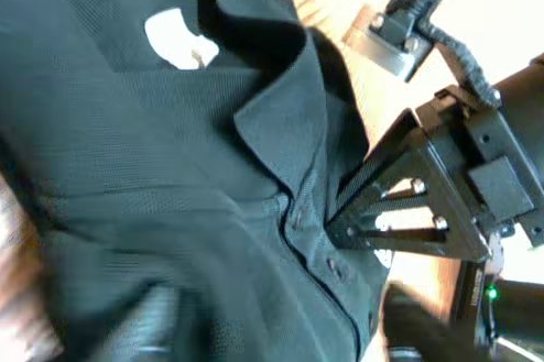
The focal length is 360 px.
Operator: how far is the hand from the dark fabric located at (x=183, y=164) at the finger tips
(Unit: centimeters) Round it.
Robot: 5 centimetres
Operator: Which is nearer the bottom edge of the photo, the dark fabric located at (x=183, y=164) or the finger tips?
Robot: the finger tips
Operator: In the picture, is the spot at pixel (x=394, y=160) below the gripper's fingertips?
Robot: no
